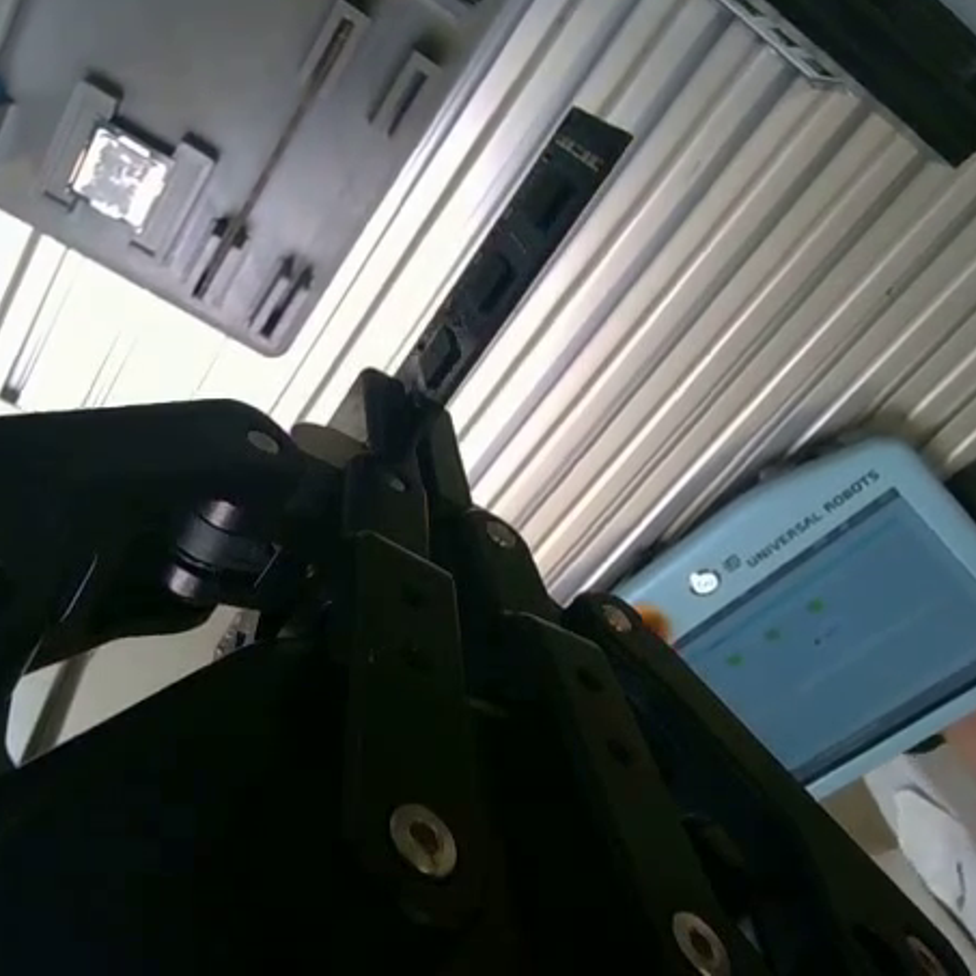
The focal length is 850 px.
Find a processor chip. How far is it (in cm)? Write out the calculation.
Pixel: (119, 177)
Endpoints: (83, 156), (158, 199)
Span in pixels = sqrt((158 - 83)^2 + (199 - 156)^2) = 86 px
Actual span ≈ 3.6 cm
Distance = focal length * actual span / span in pixels = 850 * 3.6 / 86 = 35.6 cm
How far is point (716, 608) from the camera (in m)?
0.474
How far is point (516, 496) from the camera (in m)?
0.475
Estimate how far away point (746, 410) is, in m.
0.451
